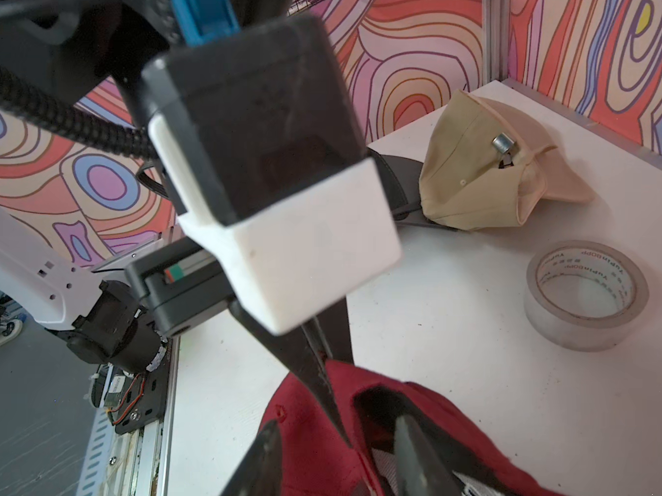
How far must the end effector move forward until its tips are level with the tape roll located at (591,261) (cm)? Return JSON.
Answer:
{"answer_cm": 25.4}
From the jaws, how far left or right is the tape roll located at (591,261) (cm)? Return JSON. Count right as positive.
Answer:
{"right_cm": 27.0}
